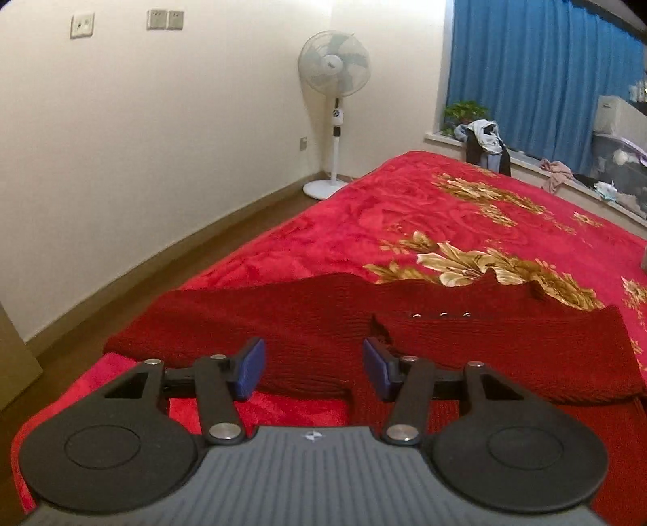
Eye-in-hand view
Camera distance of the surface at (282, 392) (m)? Roughly 0.257 m.
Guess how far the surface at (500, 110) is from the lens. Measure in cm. About 185.4 cm from the camera.
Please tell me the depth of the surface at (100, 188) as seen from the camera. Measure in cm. I'd estimate 85.2 cm.
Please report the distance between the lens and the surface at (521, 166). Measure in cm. Close to 151.9 cm.
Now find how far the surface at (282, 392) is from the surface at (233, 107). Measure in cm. Approximately 140.8 cm.
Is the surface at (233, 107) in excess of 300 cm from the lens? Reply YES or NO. NO
